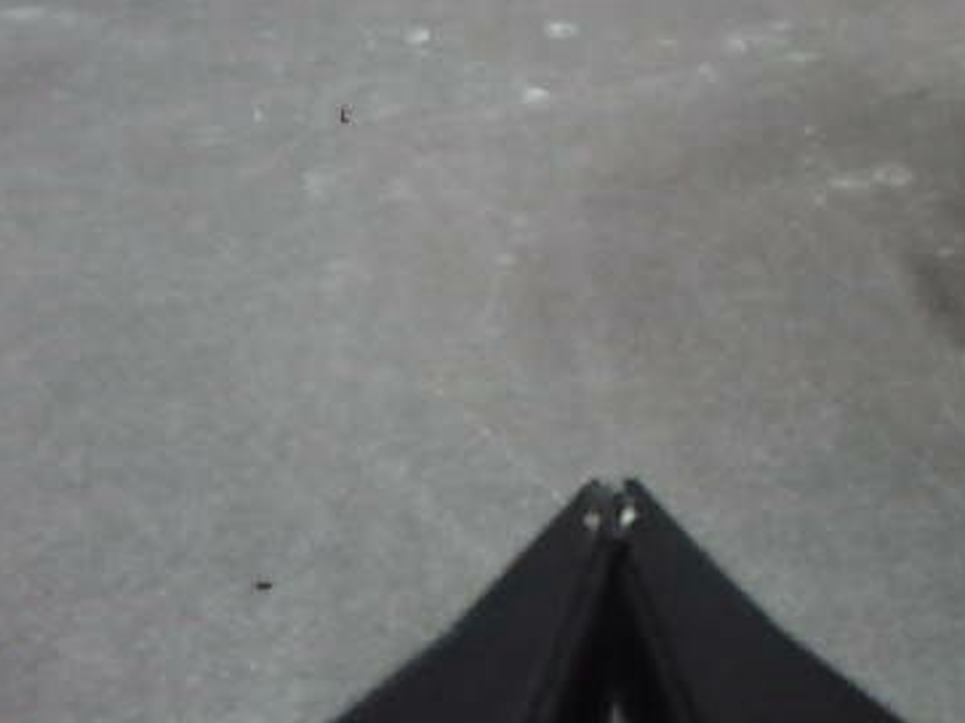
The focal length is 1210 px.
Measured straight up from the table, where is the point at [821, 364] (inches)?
~0.0 in
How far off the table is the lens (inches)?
~8.2 in
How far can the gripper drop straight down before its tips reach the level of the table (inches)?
~4.5 in
